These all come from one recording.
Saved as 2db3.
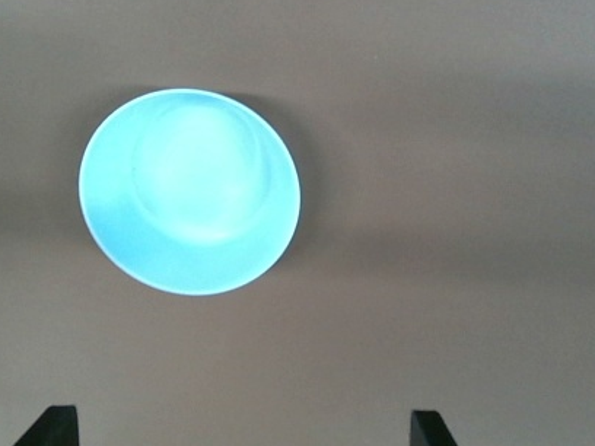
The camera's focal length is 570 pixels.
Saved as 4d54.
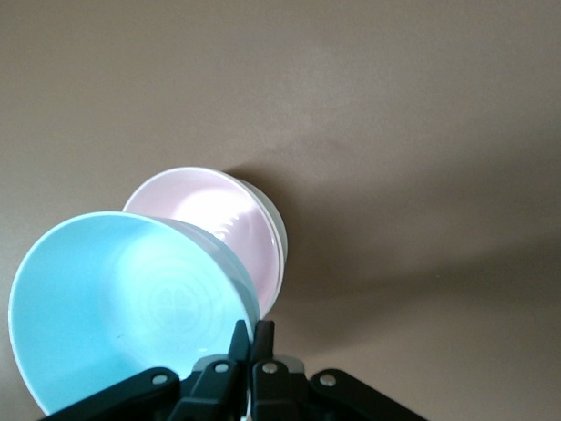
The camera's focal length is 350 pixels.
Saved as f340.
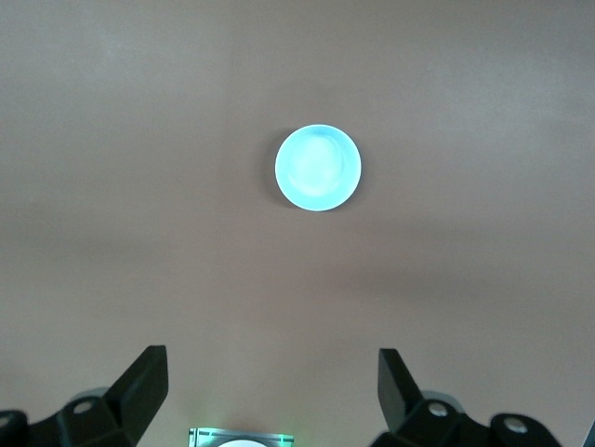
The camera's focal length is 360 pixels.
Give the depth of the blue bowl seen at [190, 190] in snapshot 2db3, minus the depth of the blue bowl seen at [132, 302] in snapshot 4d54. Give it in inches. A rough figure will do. 6 inches
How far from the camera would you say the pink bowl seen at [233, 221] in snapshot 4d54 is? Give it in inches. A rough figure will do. about 10 inches
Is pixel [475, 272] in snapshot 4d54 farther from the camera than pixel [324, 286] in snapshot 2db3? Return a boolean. false
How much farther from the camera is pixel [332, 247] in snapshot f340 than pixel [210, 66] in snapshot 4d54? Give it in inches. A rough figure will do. 12 inches
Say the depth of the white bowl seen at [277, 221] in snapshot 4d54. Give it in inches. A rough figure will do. about 10 inches
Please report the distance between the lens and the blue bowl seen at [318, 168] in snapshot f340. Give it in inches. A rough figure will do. about 21 inches
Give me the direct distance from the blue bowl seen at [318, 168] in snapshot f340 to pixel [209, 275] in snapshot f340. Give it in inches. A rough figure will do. about 10 inches
